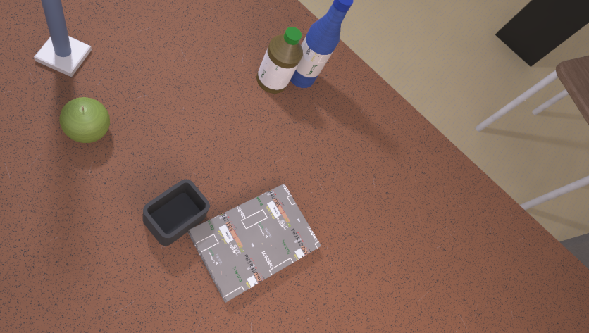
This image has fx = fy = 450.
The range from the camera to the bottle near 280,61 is 81.6 cm.
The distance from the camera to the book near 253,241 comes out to 75.4 cm.
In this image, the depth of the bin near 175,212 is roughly 74.9 cm.
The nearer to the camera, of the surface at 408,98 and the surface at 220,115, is the surface at 220,115.
